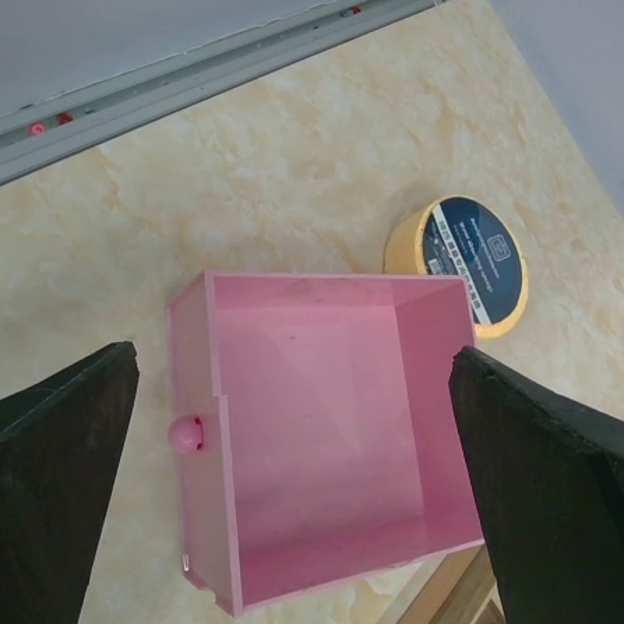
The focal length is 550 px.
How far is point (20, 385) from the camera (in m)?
0.27
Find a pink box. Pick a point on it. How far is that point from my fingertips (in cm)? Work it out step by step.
Where the fingertips would meet: at (289, 360), depth ≈ 14.9 cm
Pink box: at (316, 423), depth ≈ 33.8 cm
Forward = object depth − fingertip depth = 33.8 − 14.9 = 18.9 cm
Right of the fingertips ≈ 1.8 cm
Down from the fingertips ≈ 6.4 cm
Total distance = √(forward² + right² + down²) = √(18.9² + 1.8² + 6.4²) = 20.0 cm
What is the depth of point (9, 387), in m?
0.27
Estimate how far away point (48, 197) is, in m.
0.30
